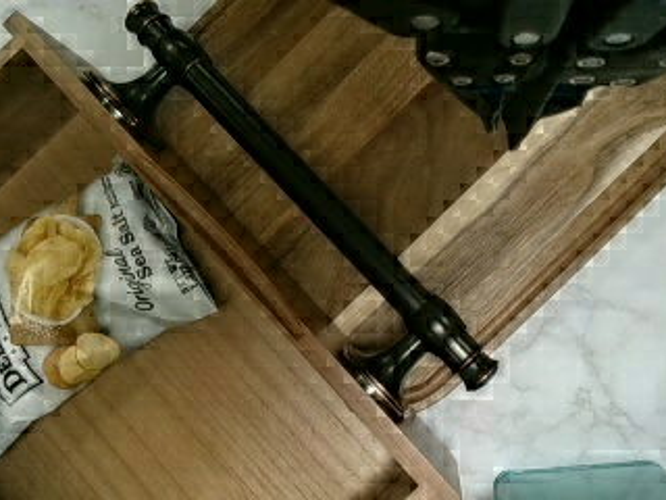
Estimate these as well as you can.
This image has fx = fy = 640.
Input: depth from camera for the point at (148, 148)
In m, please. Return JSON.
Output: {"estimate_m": 0.385}
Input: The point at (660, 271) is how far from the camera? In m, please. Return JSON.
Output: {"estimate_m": 0.422}
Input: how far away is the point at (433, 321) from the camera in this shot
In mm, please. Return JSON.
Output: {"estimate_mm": 362}
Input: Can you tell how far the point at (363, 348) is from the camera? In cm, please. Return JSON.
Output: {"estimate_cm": 43.6}
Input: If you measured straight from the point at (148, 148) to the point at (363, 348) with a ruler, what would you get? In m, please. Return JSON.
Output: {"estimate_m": 0.187}
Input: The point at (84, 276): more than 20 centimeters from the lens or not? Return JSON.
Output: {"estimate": true}
